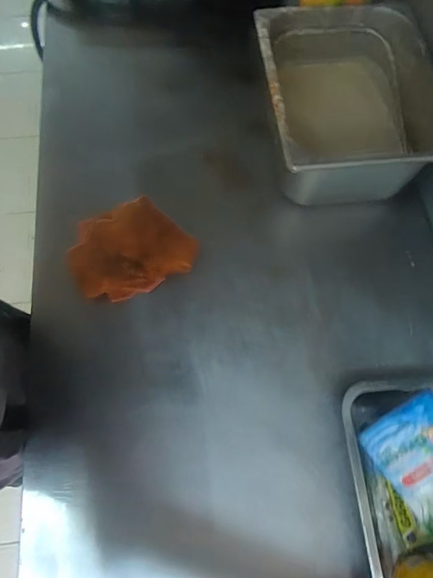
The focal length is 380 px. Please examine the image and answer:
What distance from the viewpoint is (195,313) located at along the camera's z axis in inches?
23.14

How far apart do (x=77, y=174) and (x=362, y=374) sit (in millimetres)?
606

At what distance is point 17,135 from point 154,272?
58.37 inches

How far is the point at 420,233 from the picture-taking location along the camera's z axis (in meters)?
0.65

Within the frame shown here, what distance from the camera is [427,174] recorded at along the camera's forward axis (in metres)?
0.61

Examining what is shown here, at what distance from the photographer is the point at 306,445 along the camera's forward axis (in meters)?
0.52

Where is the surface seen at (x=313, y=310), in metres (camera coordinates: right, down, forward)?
(0.148, 0.033, 0.579)

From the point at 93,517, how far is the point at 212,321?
30.5 centimetres

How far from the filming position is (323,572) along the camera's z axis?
1.587ft

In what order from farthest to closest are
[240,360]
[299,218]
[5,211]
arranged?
[5,211] → [299,218] → [240,360]

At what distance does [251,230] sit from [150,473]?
0.45m

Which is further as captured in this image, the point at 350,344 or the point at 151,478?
the point at 350,344

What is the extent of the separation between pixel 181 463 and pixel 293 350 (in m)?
0.22

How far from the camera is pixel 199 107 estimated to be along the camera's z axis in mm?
700

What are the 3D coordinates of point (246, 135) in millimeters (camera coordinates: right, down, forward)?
(53, -271, 671)

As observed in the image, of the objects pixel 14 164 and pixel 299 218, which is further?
pixel 14 164

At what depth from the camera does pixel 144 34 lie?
2.707 ft

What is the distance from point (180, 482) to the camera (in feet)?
1.66

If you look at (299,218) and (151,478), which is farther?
(299,218)

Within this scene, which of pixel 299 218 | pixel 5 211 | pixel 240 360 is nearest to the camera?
pixel 240 360

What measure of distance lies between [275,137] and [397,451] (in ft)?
1.69

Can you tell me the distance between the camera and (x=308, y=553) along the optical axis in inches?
18.98

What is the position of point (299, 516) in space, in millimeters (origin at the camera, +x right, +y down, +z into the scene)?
(107, 293, 488)
